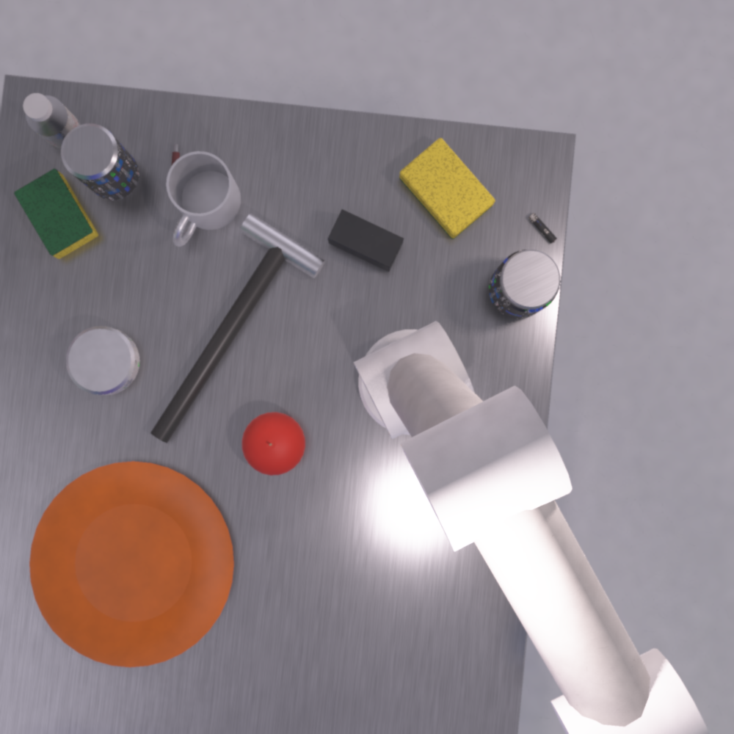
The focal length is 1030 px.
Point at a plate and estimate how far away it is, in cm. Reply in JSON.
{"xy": [131, 564], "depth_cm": 128.8}
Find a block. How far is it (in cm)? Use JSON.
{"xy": [365, 240], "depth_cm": 127.4}
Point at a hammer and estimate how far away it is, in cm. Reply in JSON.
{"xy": [237, 315], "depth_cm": 128.2}
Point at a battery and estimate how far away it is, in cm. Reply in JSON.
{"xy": [542, 228], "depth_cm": 130.3}
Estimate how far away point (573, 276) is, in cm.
210.3
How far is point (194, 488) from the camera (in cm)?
128.3
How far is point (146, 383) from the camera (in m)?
1.303
